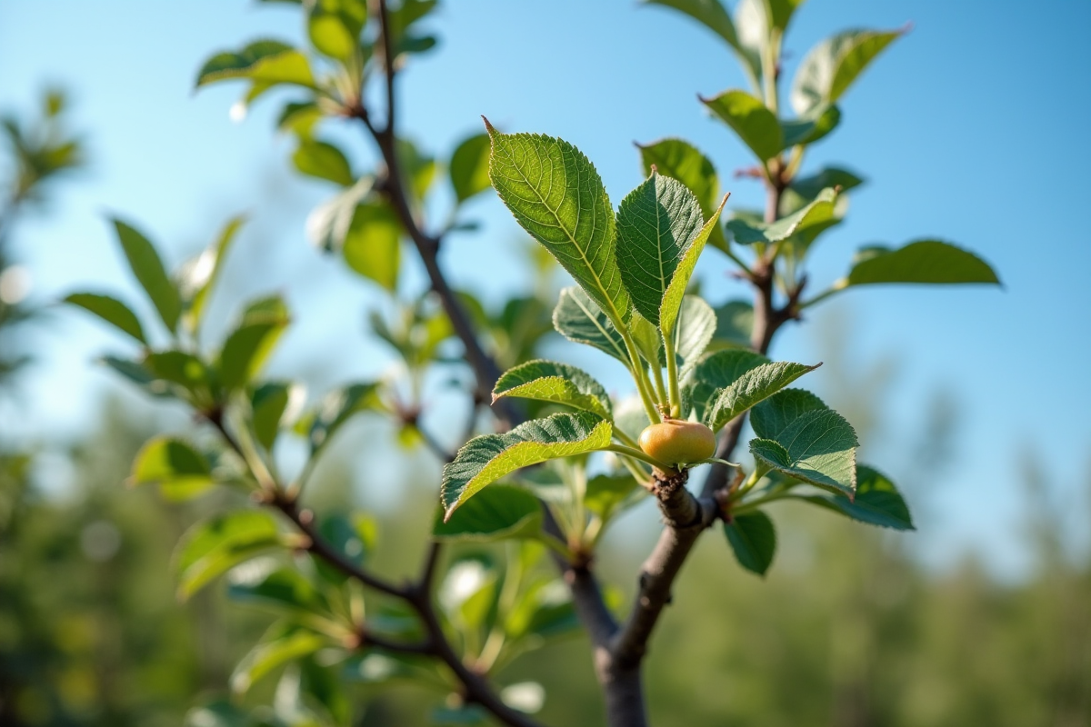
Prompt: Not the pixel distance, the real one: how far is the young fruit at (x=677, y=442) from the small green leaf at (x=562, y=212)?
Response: about 6.5 centimeters

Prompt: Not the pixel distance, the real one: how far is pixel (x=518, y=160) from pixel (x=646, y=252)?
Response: about 4.5 centimeters

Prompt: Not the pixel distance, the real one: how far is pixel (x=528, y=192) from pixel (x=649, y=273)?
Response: about 4.2 centimeters

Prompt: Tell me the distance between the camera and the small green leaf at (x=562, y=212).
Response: about 26.4 centimeters

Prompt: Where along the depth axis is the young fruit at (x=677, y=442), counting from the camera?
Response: about 25.8 centimeters

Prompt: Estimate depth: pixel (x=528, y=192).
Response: about 26.0 centimeters

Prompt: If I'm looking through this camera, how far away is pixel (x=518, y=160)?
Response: about 25.6 centimeters

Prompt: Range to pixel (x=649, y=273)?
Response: about 28.0 centimeters

